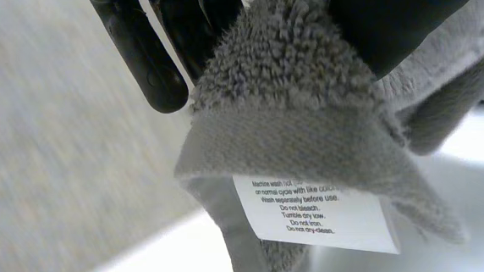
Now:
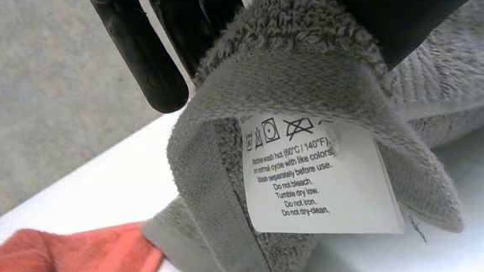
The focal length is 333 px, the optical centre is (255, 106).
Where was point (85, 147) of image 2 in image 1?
out of view
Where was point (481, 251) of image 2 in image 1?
out of view
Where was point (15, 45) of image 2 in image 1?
[1, 168]
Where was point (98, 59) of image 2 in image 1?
[85, 184]
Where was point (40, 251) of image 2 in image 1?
out of view
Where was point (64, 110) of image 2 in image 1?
[39, 238]
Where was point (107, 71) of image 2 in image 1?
[93, 196]
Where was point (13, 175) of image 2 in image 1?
out of view
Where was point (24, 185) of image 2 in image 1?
out of view
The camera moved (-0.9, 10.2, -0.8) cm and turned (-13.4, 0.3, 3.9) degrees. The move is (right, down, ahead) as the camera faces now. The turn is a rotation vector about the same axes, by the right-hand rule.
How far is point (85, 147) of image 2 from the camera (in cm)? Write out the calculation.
In image 1: out of view, so can't triangulate
Depth by eye ≈ 60.9 cm
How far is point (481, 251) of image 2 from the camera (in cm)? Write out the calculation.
In image 1: out of view, so can't triangulate
Depth by eye ≈ 17.4 cm
